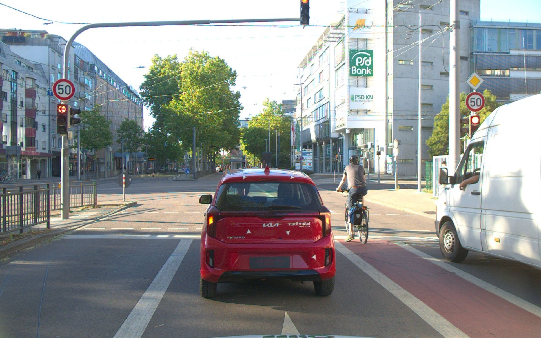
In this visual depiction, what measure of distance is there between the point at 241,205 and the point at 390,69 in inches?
2494

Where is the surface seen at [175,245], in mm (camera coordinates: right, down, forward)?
(-1948, 1484, 8939)

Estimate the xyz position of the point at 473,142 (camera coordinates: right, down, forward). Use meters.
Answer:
(3.22, -0.37, 7.39)

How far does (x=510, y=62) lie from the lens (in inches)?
2582

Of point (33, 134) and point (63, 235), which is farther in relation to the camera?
point (33, 134)

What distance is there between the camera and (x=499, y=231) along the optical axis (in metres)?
6.48

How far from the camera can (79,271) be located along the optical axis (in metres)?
6.64

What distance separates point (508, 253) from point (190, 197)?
1868 cm

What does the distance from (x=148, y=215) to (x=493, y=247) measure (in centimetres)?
1061

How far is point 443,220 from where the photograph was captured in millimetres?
8216

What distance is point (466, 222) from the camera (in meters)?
7.42

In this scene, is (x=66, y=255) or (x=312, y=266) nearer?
(x=312, y=266)

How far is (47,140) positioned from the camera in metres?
75.5

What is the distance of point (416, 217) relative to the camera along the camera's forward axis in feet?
49.2

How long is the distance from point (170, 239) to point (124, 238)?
100 centimetres

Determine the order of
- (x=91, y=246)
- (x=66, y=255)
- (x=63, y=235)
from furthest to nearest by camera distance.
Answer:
(x=63, y=235), (x=91, y=246), (x=66, y=255)

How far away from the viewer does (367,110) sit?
6717cm

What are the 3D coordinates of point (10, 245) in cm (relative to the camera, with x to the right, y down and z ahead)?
(-461, 132, 795)

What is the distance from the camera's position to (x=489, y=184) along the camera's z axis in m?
6.78

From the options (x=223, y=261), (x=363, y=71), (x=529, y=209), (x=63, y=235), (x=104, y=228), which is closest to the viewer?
(x=223, y=261)

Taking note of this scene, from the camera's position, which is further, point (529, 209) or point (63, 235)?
point (63, 235)

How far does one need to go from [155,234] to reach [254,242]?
582cm

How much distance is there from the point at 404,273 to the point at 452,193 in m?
1.93
